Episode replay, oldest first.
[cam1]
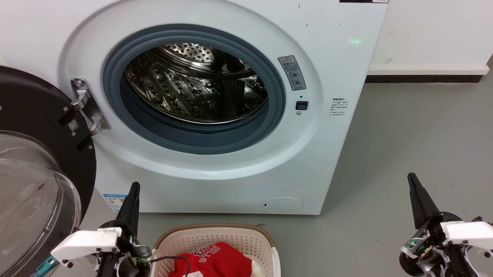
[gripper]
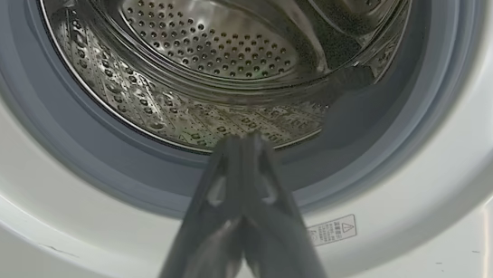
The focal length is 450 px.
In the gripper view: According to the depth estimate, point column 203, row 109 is 74.0 centimeters from the camera.
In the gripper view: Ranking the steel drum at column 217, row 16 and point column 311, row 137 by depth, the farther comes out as the steel drum at column 217, row 16.
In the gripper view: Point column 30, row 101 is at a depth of 34.7 centimeters.
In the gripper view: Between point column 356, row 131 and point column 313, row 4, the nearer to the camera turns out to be point column 356, row 131.
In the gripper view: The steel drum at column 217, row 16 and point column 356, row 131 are 40.4 centimeters apart.
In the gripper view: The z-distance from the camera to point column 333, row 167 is 37.7 centimeters.
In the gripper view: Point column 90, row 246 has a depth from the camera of 42.9 centimeters.
